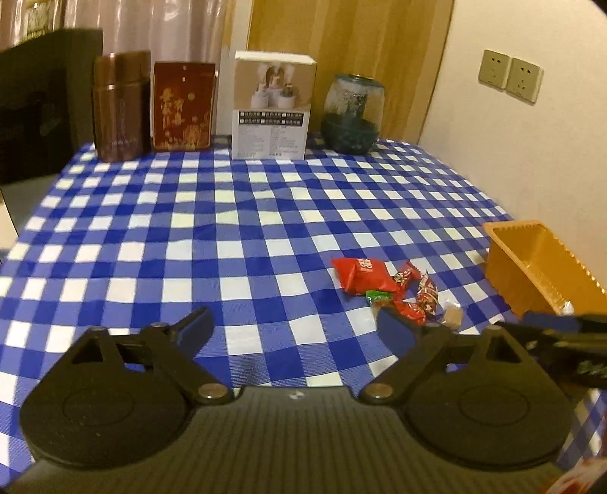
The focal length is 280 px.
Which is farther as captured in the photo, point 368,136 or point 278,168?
point 368,136

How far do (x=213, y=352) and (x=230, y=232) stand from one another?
15.6 cm

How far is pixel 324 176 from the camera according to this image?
47.4cm

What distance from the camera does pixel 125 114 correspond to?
386mm

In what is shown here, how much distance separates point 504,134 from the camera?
0.47m

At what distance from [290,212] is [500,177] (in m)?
0.50

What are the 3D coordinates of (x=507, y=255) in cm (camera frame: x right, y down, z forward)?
(25.2, 1.9, 26.8)

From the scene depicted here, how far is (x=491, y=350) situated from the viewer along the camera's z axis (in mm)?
74

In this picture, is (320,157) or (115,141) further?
(320,157)

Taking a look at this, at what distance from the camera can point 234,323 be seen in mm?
231

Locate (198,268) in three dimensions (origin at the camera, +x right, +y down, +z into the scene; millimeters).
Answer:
(-97, 28, 272)

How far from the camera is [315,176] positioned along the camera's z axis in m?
0.47

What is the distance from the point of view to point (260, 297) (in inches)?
10.16

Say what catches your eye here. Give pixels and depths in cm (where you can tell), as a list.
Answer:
- photo panel (271,108): 44.1 cm
- green-wrapped sweet (377,295): 25.7 cm
- dark green glass jar (353,114)
- large red foil packet (362,276): 26.3 cm

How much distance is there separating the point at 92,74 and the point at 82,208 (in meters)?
0.24

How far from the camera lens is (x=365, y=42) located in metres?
0.52

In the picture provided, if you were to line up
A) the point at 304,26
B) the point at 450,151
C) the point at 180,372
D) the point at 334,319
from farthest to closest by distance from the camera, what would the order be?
1. the point at 450,151
2. the point at 304,26
3. the point at 334,319
4. the point at 180,372

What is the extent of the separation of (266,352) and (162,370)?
0.16m
